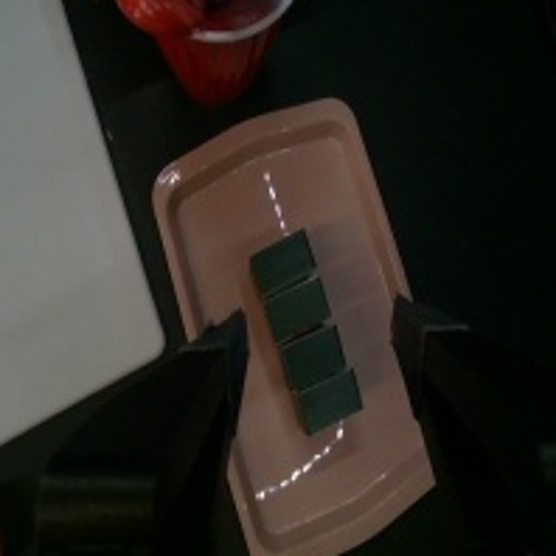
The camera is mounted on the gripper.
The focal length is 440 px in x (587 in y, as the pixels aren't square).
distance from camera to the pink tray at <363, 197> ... 13.0 inches
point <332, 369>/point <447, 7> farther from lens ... point <447, 7>
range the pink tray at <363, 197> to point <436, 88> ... 3.9 inches
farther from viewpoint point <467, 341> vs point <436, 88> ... point <436, 88>
